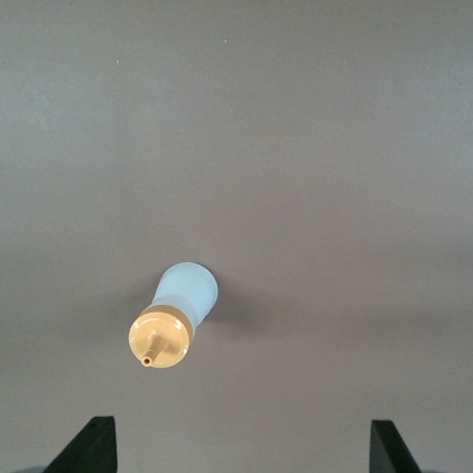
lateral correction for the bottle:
left: 0.084 metres
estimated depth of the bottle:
0.372 metres
